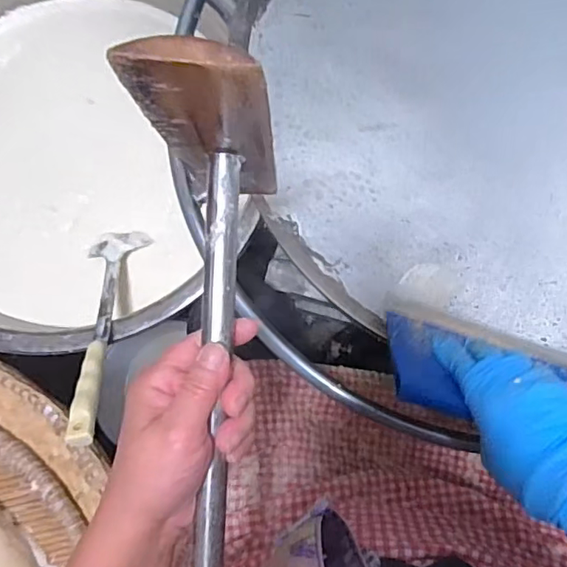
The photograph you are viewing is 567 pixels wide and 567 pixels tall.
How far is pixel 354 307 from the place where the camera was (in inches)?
18.78

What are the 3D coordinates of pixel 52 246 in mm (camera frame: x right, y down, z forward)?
(-305, -48, 787)

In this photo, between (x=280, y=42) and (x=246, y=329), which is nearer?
(x=246, y=329)

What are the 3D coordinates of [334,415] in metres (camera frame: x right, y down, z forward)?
(0.060, 0.147, 0.581)

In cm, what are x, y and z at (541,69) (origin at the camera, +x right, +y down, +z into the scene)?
(25.1, -20.7, 49.4)

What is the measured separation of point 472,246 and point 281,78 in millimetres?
242

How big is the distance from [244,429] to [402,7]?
43.7cm

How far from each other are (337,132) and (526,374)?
289mm

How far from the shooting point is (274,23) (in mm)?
541

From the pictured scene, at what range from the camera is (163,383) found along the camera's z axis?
31.4 cm

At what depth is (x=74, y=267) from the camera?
77.9 cm

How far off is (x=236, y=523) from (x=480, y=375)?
0.275m

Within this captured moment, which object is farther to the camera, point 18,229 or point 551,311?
point 18,229

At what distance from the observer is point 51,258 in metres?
0.783

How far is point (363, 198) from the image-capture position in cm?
49.6

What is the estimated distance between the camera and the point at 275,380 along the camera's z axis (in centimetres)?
56.2

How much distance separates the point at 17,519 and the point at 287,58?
57.8 cm

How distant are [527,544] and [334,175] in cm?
39.1

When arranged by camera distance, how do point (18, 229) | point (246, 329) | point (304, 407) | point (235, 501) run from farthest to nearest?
point (18, 229) > point (304, 407) > point (235, 501) > point (246, 329)

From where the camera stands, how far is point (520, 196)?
476mm

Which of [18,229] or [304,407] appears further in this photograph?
[18,229]

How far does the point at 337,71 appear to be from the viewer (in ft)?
1.718

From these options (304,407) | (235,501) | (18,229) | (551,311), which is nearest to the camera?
(551,311)
